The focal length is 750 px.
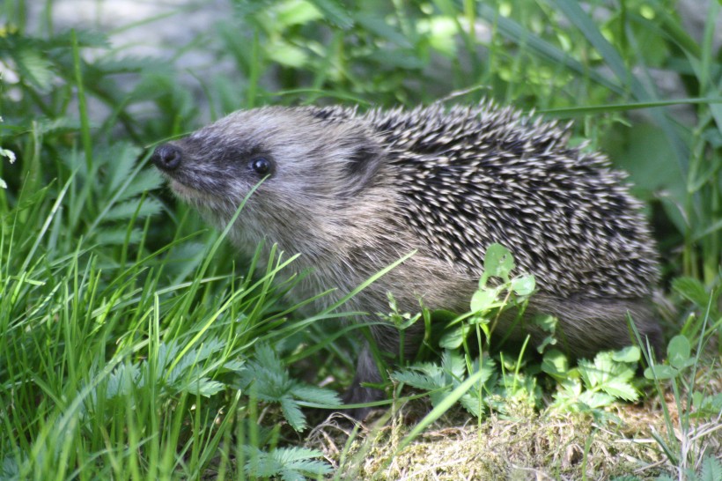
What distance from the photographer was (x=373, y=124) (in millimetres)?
3420

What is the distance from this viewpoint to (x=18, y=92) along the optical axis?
168 inches

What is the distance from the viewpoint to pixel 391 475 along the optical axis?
2.64 metres

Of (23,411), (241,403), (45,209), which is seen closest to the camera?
(23,411)

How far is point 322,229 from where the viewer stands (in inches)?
126

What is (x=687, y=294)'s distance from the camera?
3.36m

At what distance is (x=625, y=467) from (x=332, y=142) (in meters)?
1.77

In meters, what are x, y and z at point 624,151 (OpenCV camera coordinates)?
(1.49, -0.50, 4.21)

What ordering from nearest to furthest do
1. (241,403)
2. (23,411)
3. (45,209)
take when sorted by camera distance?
(23,411) < (241,403) < (45,209)

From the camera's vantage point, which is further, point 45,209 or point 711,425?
point 45,209

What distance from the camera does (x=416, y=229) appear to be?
10.2 feet

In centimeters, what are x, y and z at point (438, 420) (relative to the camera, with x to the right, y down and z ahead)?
(31, 72, 297)

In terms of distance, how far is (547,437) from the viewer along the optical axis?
2779 mm

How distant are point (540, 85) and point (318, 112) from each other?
1389 millimetres

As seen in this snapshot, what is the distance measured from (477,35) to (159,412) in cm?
333

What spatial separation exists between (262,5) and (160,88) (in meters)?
1.10

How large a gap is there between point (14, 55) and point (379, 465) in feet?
7.84

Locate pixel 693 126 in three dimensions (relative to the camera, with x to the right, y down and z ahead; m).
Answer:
(1.83, -0.63, 4.11)

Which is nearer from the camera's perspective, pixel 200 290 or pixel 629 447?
pixel 629 447

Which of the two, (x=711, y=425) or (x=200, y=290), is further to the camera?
(x=200, y=290)

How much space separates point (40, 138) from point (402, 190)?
1.64 m

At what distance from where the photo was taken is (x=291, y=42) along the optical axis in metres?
4.52

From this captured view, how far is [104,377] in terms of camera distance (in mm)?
2332
